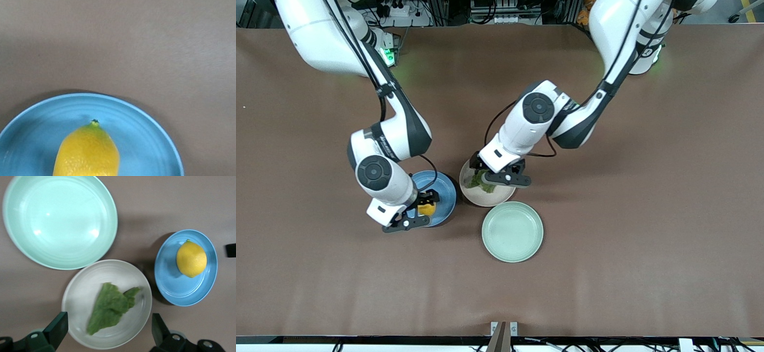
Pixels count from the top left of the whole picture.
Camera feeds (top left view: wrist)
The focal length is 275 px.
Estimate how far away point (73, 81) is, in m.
0.274
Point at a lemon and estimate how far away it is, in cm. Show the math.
Position in the image: (86, 169)
Endpoints: (55, 164), (117, 175)
Apparent size = √((117 − 55)² + (175 − 164)²) = 63 px
Real size ≈ 5.4 cm
Depth = focal length × real size / apparent size = 275 × 5.4 / 63 = 23.6 cm
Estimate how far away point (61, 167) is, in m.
0.230
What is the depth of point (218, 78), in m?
0.277
